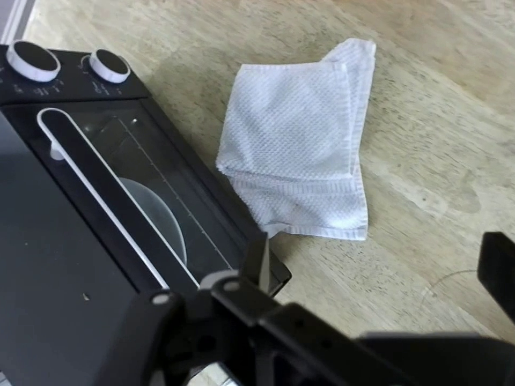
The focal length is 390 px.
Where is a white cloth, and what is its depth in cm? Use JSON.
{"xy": [293, 128], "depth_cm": 45.1}
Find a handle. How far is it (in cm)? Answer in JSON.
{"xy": [116, 199], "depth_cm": 31.0}
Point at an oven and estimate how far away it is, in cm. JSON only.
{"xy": [36, 242], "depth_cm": 34.2}
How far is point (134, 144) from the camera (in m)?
0.43
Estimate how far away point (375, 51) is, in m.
0.43
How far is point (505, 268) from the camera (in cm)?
13.9
